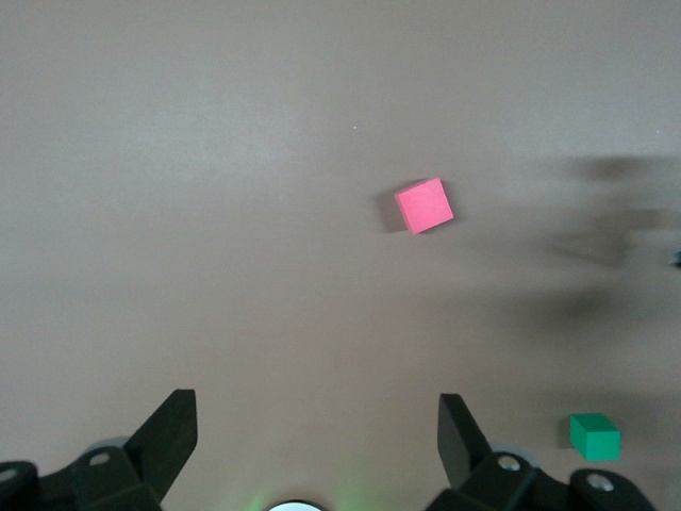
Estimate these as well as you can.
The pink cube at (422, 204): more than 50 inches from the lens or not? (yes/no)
no
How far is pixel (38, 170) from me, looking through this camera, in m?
It's roughly 0.618 metres from the lens.
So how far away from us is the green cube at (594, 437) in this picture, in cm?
About 61.4 centimetres.
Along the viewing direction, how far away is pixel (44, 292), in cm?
65.1 centimetres.
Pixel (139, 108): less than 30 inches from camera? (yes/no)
yes
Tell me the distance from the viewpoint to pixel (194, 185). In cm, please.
61.5 centimetres.
